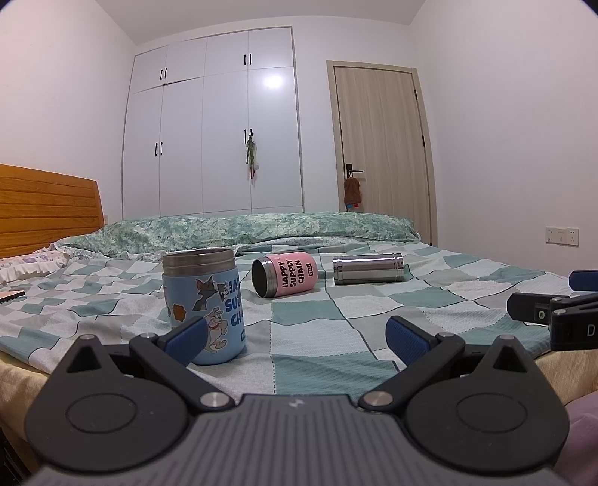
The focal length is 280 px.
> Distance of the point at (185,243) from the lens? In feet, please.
4.0 feet
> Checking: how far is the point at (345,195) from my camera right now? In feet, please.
7.7 feet
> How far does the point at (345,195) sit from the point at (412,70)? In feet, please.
5.2 feet
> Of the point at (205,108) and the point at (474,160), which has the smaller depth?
the point at (474,160)
